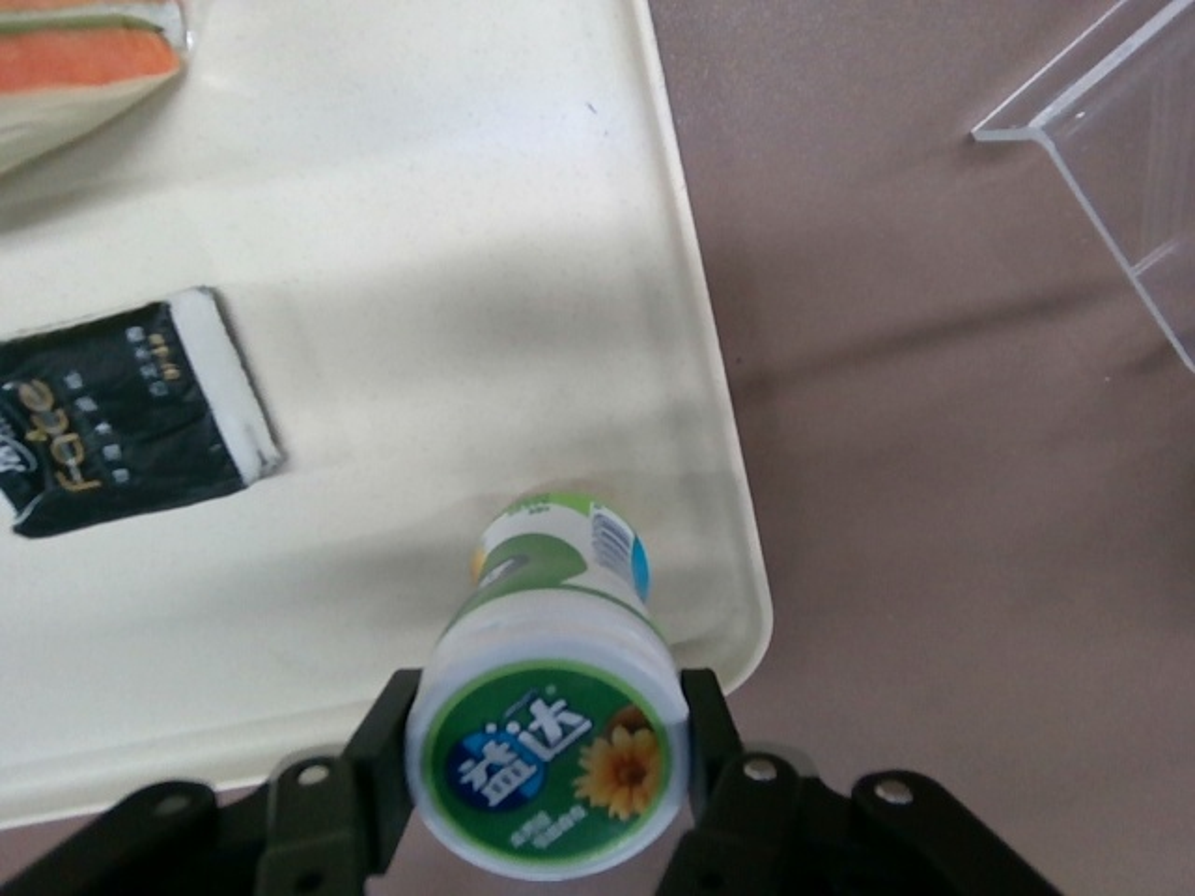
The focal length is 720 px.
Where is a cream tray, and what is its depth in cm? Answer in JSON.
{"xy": [449, 280], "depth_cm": 19.9}
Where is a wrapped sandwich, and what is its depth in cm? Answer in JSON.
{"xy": [84, 47], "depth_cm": 15.7}
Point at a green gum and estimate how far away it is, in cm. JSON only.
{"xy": [549, 728], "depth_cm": 13.0}
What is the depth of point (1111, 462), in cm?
21.3
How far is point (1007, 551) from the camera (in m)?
0.225
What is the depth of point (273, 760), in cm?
25.8
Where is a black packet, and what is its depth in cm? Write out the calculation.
Position in the image: (124, 434)
Edge pixels: (99, 320), (152, 513)
Size in pixels = √((152 - 99)² + (513 - 320)²) = 200 px
Real size ≈ 5.3 cm
Depth = focal length × real size / size in pixels = 720 × 5.3 / 200 = 19.1 cm
